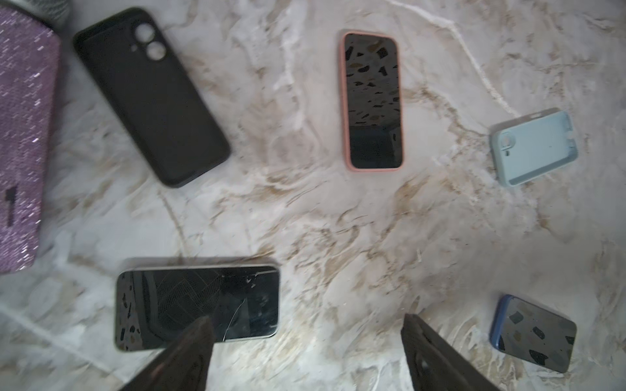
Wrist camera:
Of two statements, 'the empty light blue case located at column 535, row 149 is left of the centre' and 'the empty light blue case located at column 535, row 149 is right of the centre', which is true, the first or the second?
the second
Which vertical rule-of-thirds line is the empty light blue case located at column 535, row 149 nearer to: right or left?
right
